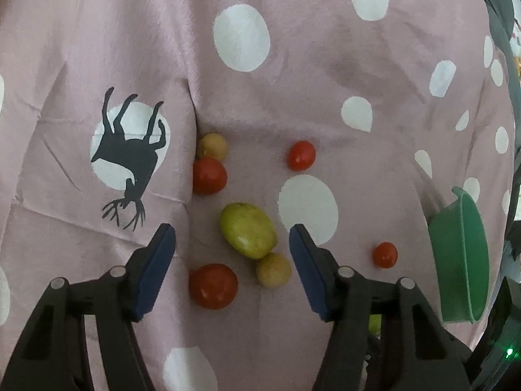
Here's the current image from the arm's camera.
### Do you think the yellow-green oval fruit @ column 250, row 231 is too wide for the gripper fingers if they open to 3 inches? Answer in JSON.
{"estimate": false}

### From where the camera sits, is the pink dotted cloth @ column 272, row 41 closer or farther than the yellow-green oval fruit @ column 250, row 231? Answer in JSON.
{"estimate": "farther"}

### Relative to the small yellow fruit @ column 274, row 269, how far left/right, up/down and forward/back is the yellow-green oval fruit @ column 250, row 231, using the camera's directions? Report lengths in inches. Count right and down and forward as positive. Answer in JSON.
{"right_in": -0.7, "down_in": -1.1, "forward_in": 0.0}

